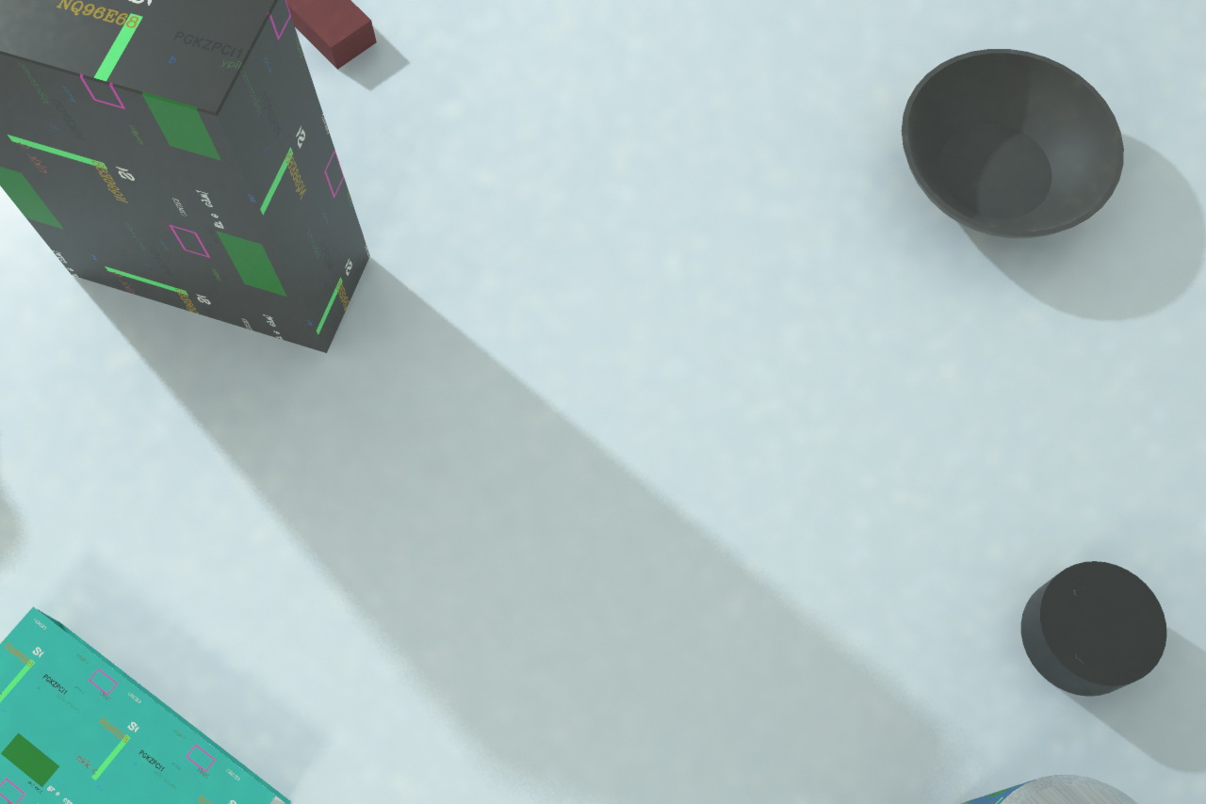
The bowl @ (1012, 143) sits 70.6cm from the camera.
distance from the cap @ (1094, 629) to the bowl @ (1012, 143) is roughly 27.7cm
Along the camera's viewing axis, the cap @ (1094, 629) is 57.9cm out.
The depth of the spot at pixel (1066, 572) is 58.9cm.
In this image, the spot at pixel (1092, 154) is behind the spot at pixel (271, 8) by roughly 20.4cm.
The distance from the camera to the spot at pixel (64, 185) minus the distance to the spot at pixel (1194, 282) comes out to -11.1cm.
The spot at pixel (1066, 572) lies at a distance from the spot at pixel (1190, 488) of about 9.8cm.
